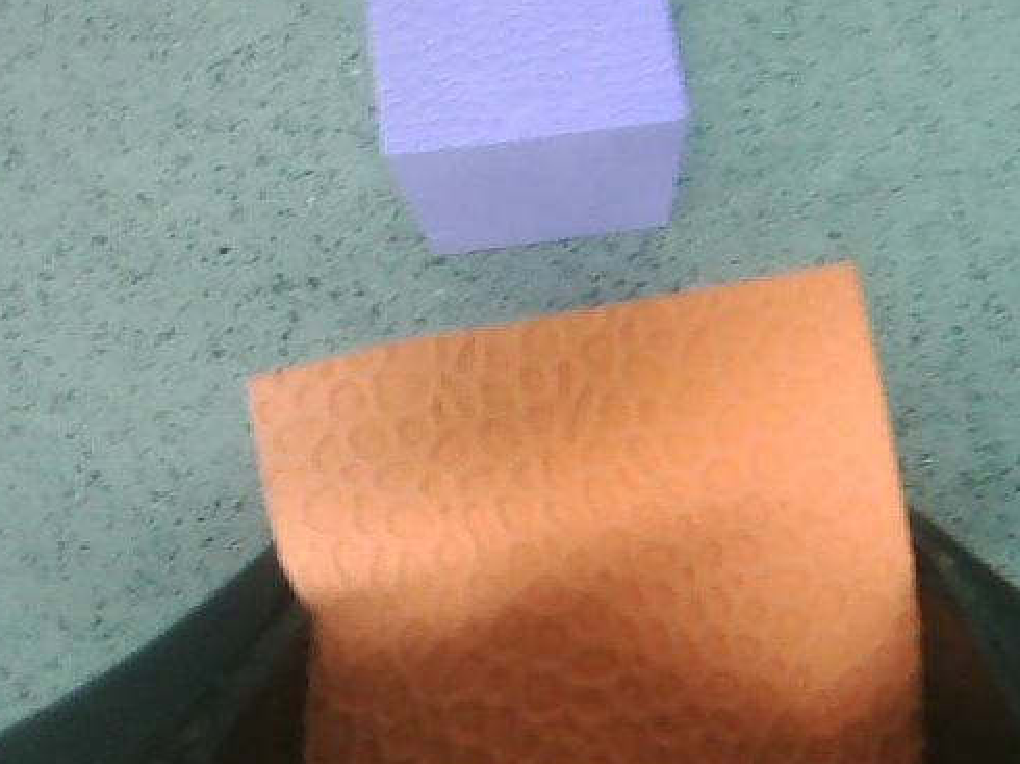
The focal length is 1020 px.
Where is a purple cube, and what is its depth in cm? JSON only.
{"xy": [529, 84], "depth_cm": 20.2}
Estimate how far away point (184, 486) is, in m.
0.241
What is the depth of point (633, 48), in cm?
20.4
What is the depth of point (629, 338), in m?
0.100
